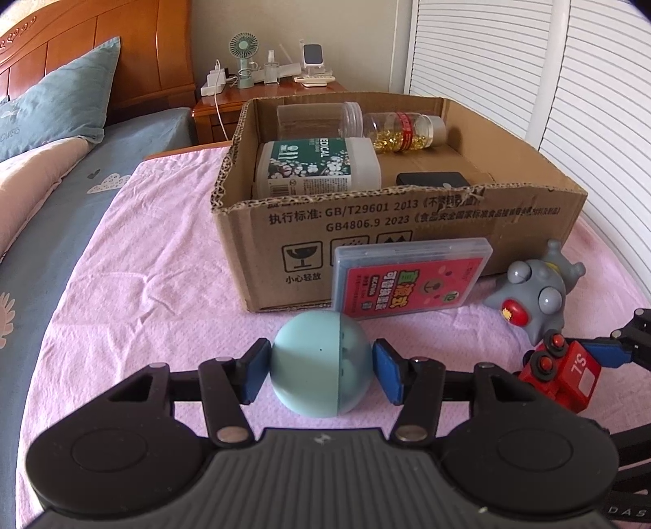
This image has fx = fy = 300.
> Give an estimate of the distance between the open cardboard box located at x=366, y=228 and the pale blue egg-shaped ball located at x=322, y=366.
0.069 m
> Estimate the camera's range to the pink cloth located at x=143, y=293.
0.193 m
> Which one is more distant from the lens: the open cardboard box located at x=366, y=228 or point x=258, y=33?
point x=258, y=33
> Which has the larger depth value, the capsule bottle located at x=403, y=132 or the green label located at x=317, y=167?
the capsule bottle
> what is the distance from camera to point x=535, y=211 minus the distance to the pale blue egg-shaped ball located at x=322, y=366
0.028 m
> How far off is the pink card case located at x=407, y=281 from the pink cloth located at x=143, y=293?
0.180 m
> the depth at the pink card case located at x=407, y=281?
0.158 m
